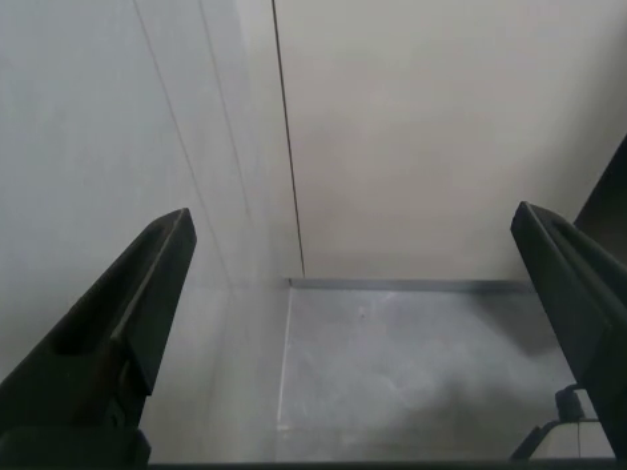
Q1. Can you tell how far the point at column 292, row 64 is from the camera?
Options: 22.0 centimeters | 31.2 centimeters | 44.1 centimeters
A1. 44.1 centimeters

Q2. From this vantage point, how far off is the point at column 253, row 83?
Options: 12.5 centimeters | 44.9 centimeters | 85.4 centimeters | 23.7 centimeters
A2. 44.9 centimeters

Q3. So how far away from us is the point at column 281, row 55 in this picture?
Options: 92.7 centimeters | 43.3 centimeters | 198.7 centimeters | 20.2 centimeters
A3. 43.3 centimeters

